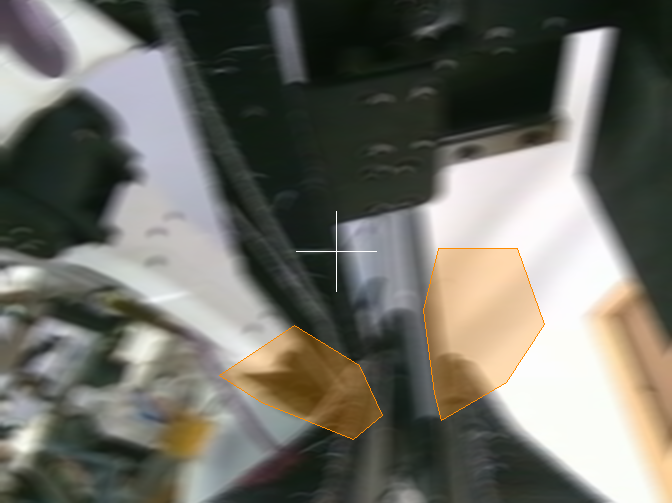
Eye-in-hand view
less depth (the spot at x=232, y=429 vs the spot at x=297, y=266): the spot at x=297, y=266
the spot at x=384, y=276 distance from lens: 86.3 cm
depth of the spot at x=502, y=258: 65.6 cm
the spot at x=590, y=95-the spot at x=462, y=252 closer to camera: the spot at x=590, y=95
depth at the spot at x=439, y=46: 18.8 cm
